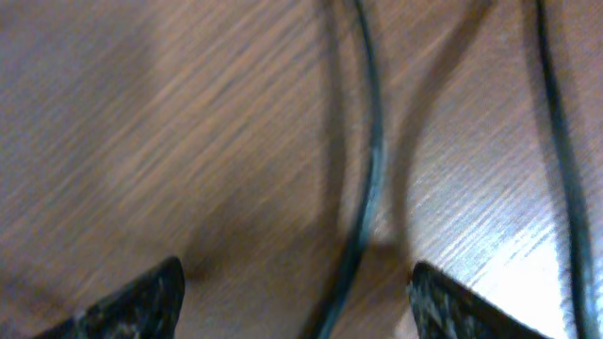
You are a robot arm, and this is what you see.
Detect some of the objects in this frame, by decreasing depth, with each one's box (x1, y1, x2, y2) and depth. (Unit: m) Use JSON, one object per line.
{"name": "dark green cable", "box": [309, 0, 384, 339], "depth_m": 0.105}
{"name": "dark green cable", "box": [536, 0, 599, 339], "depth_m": 0.101}

